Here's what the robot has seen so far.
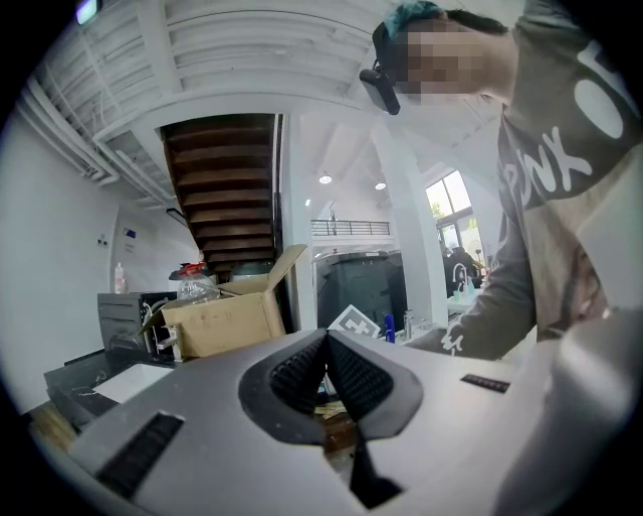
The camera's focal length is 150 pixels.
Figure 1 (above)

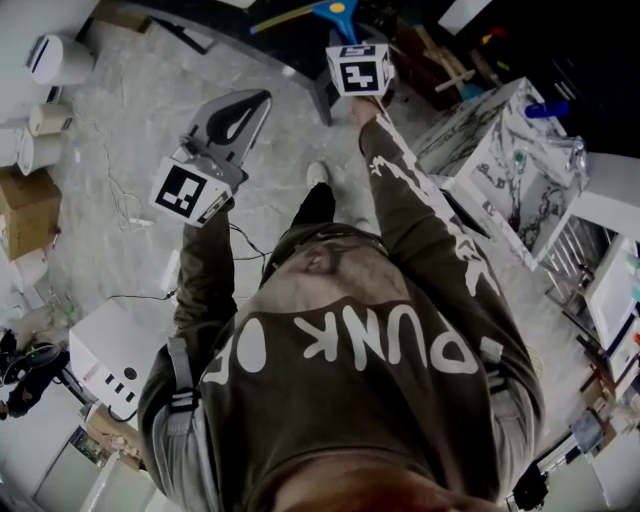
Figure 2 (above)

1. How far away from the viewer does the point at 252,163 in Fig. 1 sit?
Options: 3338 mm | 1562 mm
1562 mm
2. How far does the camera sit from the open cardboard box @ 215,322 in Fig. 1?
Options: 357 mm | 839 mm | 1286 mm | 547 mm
547 mm
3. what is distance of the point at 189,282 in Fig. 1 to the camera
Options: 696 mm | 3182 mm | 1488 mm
696 mm
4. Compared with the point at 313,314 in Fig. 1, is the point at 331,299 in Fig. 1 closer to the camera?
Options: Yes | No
No
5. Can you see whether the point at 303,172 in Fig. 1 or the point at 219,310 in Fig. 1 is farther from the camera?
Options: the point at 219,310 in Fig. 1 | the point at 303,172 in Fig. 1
the point at 303,172 in Fig. 1
